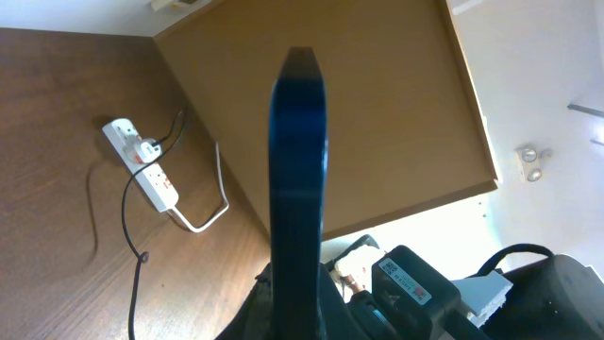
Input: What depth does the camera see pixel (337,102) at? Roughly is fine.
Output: 91 cm
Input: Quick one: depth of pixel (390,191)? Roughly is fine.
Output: 98 cm
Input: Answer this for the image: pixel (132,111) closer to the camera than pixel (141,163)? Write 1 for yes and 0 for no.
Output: 0
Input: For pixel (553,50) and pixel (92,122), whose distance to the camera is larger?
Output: Pixel (553,50)
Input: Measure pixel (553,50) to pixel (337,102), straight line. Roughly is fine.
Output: 254 cm
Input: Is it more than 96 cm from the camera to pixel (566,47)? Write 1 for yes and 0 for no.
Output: 1
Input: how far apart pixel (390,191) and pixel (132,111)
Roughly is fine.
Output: 75 cm
